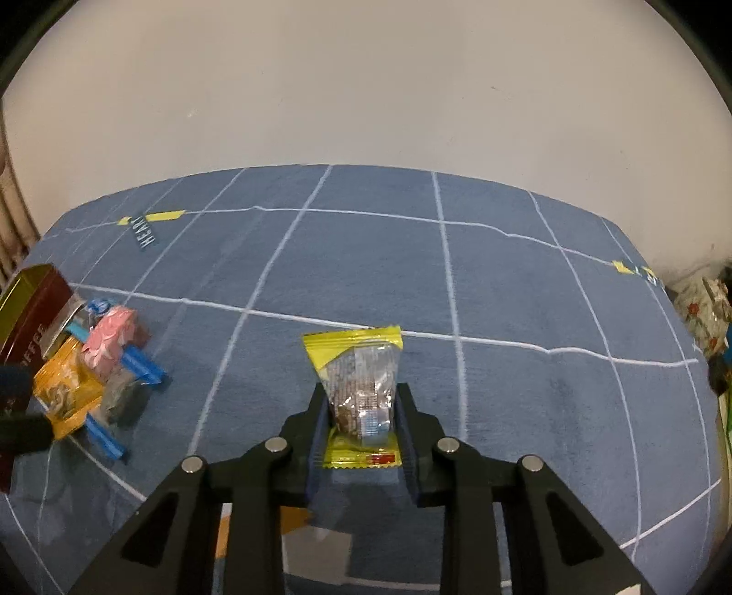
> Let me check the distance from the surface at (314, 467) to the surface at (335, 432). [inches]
approx. 1.2 inches
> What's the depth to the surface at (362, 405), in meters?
approx. 0.100 meters
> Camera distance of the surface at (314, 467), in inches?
approx. 2.9 inches
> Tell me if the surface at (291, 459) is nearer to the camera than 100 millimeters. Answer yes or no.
yes
